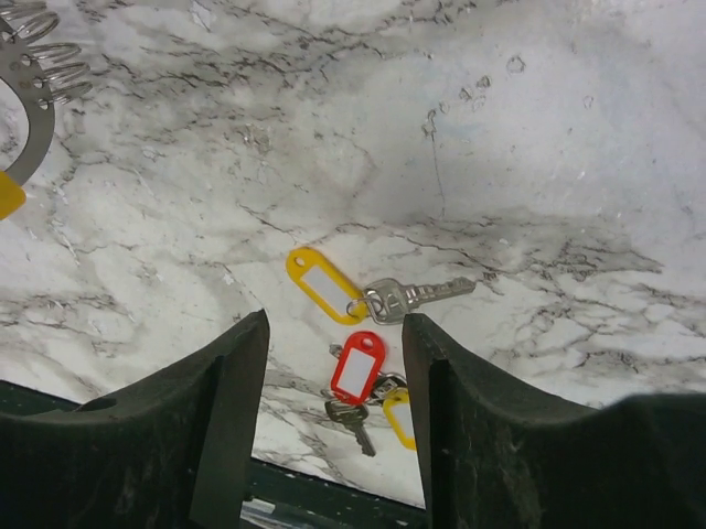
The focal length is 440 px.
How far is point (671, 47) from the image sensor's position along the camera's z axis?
138 millimetres

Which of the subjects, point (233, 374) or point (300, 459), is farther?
point (300, 459)

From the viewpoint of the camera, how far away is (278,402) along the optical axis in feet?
0.894

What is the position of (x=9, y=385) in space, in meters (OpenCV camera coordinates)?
(-0.278, 0.096, 0.345)

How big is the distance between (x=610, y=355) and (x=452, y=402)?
158 millimetres

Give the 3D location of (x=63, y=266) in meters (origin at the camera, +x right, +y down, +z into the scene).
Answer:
(-0.176, 0.000, 0.259)

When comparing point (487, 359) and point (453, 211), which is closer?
point (453, 211)

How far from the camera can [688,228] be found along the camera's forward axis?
0.164 metres

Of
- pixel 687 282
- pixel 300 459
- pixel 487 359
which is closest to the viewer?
pixel 687 282

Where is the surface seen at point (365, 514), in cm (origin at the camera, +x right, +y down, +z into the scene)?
(0.8, 17.9, 31.1)

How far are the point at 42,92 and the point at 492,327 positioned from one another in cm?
24.1

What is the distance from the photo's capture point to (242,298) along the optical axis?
23.6cm

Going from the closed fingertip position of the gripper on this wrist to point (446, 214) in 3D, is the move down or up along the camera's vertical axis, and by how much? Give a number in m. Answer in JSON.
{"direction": "up", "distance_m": 0.040}

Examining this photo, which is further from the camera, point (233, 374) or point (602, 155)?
point (602, 155)

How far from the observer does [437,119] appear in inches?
6.56

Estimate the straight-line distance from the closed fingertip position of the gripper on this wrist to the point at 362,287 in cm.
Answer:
6.6

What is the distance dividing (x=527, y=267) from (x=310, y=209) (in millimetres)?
99

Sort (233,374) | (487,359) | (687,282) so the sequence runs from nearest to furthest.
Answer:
1. (233,374)
2. (687,282)
3. (487,359)

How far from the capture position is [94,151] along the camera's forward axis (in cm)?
21.3

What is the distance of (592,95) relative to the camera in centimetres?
15.0

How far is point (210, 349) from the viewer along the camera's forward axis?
0.342ft

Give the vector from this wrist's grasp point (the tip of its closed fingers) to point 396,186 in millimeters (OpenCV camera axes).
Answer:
(24, -52, 35)

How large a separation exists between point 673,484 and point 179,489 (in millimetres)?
67

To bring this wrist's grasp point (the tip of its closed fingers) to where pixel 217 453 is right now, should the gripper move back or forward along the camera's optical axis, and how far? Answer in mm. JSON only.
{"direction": "back", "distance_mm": 62}

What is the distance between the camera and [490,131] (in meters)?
0.164

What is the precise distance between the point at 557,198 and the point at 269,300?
14.7 cm

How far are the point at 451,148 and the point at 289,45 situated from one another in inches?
2.92
